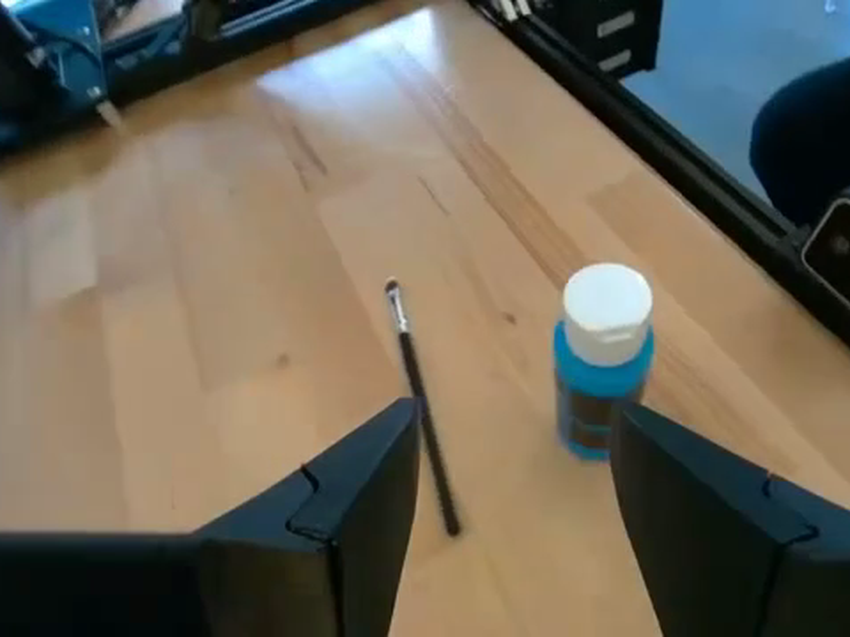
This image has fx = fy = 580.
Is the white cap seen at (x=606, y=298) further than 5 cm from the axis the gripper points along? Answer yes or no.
no

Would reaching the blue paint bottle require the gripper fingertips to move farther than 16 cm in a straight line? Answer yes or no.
no

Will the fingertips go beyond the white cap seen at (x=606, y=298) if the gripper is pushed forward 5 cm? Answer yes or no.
no

